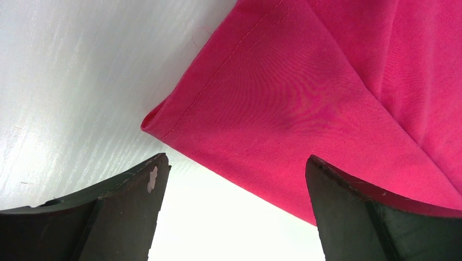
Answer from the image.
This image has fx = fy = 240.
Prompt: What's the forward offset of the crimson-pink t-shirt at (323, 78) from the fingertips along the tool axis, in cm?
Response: approximately 4.1 centimeters

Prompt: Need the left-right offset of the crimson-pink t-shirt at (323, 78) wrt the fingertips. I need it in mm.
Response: right: 56 millimeters

